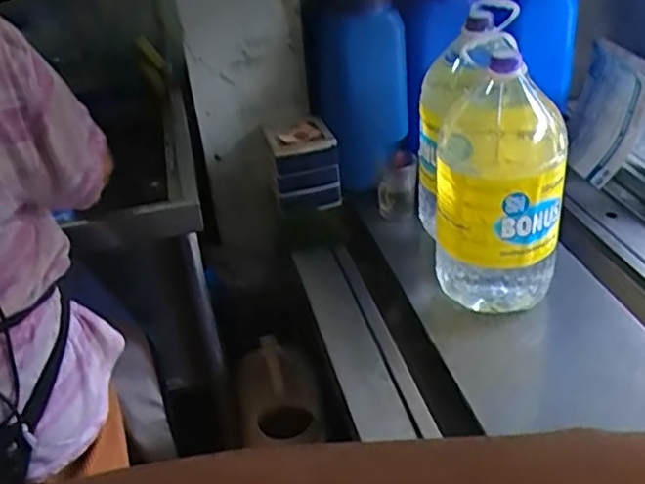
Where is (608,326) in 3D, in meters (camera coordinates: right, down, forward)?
(0.518, 0.153, 1.228)

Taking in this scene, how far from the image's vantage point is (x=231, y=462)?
10.94 inches

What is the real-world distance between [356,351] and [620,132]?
2.847 feet

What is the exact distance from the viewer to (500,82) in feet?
3.493

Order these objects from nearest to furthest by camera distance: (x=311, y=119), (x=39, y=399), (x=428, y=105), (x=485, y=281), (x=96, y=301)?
(x=39, y=399), (x=96, y=301), (x=485, y=281), (x=428, y=105), (x=311, y=119)

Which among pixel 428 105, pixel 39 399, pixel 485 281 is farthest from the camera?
pixel 428 105

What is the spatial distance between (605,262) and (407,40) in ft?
2.090

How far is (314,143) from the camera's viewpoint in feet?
5.256

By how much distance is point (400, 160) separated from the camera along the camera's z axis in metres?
1.619

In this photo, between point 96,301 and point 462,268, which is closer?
point 96,301

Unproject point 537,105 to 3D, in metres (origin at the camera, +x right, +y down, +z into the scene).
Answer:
(0.345, -0.218, 1.085)

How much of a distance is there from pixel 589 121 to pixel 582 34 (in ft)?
0.962

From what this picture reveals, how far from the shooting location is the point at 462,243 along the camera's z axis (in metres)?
1.122

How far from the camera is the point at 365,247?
171.5cm

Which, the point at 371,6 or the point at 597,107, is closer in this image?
the point at 371,6

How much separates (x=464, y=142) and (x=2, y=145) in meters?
0.954

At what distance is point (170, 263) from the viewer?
1174 mm

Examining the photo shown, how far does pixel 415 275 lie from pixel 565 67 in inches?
25.67

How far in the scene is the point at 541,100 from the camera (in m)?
1.071

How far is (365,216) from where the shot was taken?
1.674 m

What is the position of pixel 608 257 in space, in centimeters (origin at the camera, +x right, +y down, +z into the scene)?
(57.6, 3.1, 136.7)

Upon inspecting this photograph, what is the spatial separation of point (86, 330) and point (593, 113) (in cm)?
134.2
